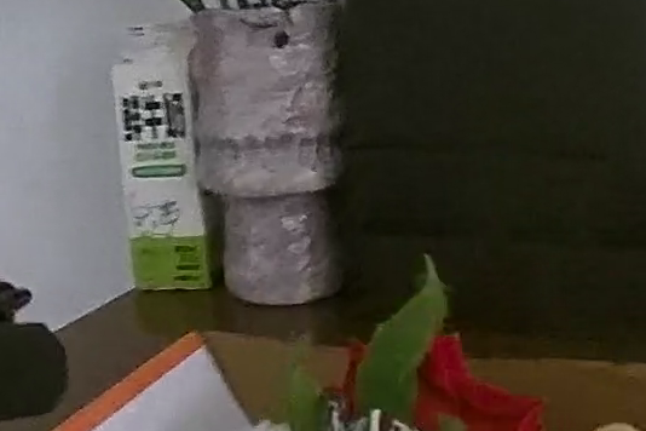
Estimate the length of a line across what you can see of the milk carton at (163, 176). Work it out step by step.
Real size ≈ 23.5 cm
Edge pixels: (147, 26), (176, 290)
Apparent size = √((176 − 147)² + (290 − 26)²) = 266 px
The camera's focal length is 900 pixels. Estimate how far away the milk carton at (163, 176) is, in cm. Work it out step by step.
Depth = focal length × real size ÷ apparent size = 900 × 23.5 ÷ 266 = 79.5 cm
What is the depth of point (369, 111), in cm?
66.6
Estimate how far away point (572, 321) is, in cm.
64.9
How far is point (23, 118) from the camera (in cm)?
92.8
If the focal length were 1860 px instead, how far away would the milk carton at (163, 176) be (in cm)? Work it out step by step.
Depth = focal length × real size ÷ apparent size = 1860 × 23.5 ÷ 266 = 164.3 cm
